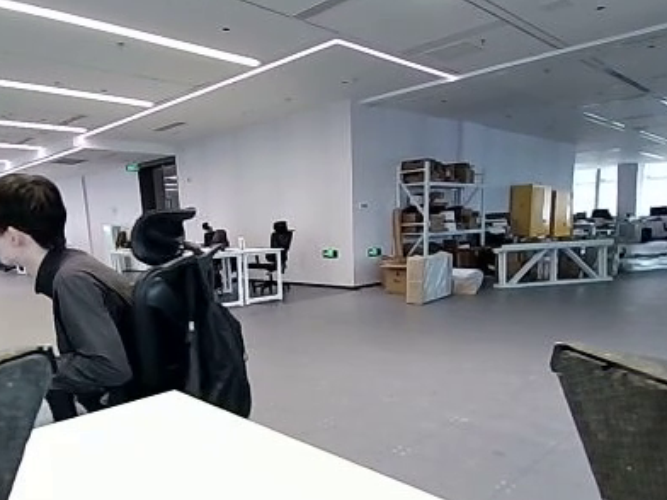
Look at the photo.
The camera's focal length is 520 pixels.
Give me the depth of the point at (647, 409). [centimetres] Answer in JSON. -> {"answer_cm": 7.3}
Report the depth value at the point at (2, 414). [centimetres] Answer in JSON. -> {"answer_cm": 7.3}
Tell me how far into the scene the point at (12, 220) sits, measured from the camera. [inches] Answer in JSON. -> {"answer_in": 49.6}
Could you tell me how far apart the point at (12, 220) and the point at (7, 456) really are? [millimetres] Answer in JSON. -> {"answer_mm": 1406}
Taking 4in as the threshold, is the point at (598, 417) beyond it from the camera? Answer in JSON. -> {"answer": false}
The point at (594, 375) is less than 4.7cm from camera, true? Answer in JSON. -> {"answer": false}
